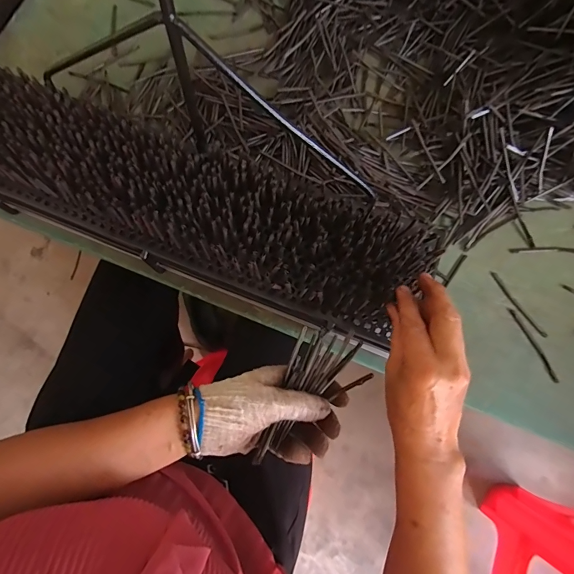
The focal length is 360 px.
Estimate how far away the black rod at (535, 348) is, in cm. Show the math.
Endpoints: (511, 308), (558, 383)
Physical span ≈ 10.9 cm
Span in the image = √((558 − 511)² + (383 − 308)²) = 89 px
Depth = focal length × physical span / span in the image = 360 × 10.9 / 89 = 44.1 cm
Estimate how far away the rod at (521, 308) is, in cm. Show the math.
Endpoints: (490, 271), (544, 337)
Physical span ≈ 10.8 cm
Span in the image = √((544 − 490)² + (337 − 271)²) = 85 px
Depth = focal length × physical span / span in the image = 360 × 10.8 / 85 = 45.7 cm
